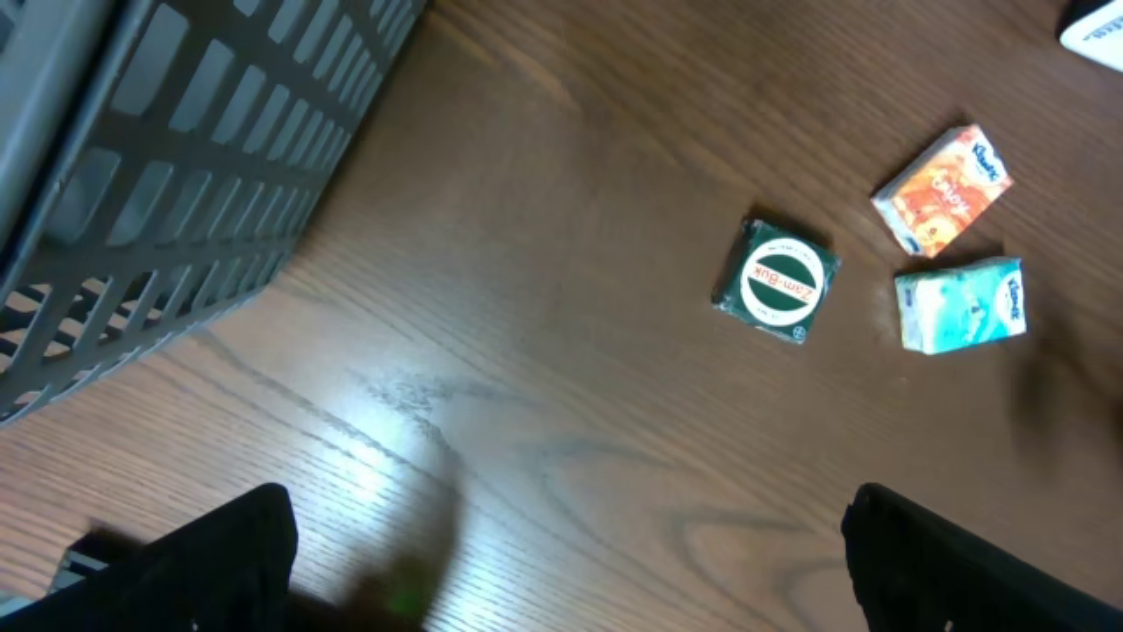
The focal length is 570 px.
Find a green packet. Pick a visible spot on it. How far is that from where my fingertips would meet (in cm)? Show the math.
Where the fingertips would meet: at (560, 519), depth ≈ 9.5 cm
Green packet: at (778, 278), depth ≈ 36.2 cm
Ahead = object depth − fingertip depth = 36.2 − 9.5 = 26.7 cm
Right of the fingertips ≈ 13.6 cm
Down from the fingertips ≈ -5.9 cm
Total distance = √(ahead² + right² + down²) = √(26.7² + 13.6² + (-5.9)²) = 30.5 cm
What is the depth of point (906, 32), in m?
0.38
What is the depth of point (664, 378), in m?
0.39
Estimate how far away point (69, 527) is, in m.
0.37
